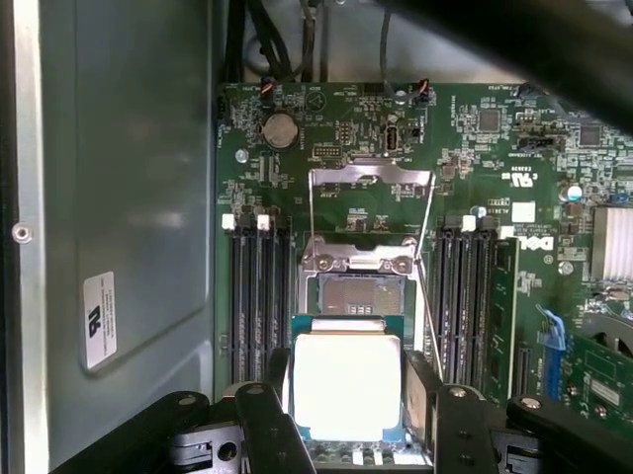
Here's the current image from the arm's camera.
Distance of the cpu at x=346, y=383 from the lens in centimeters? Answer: about 15.1 centimetres
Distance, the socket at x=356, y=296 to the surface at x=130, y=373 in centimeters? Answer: about 12.9 centimetres
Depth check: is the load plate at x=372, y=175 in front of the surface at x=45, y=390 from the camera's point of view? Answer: no
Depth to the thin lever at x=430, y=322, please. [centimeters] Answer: about 23.6 centimetres
